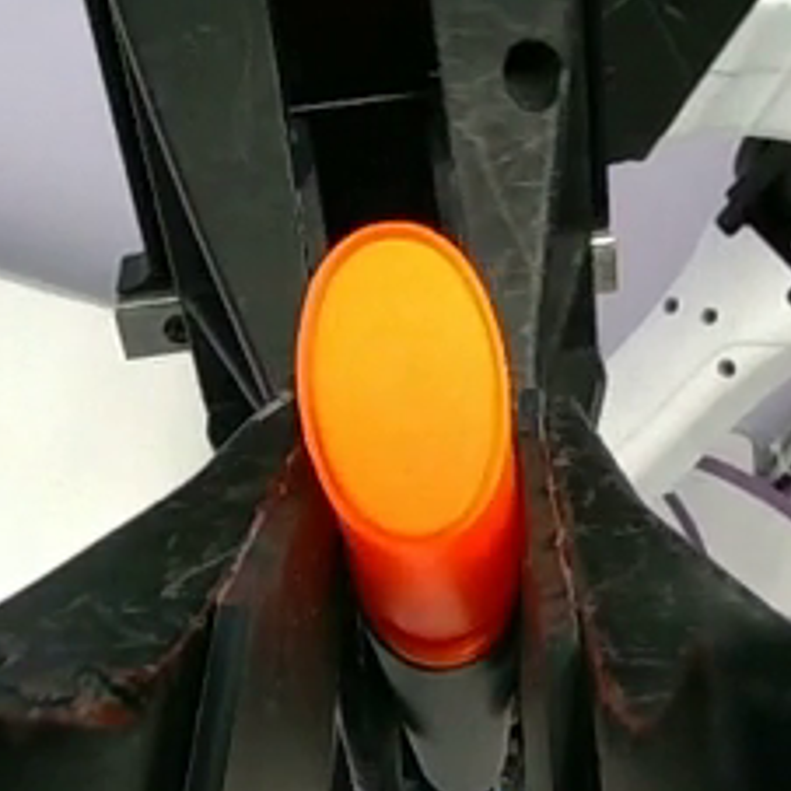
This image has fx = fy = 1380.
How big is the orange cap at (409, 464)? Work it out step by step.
Real span ~ 4.1 cm
Opposite edges: (394, 224), (422, 664)
Span in the image = sqrt((422 - 394)**2 + (664 - 224)**2) = 441 px
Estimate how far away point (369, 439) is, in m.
0.113
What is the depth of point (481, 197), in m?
0.164
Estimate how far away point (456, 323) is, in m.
0.116
